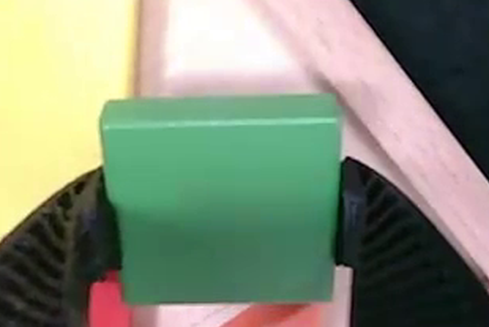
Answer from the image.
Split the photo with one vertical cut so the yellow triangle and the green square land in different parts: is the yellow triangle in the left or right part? left
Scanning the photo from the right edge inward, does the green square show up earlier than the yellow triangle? yes
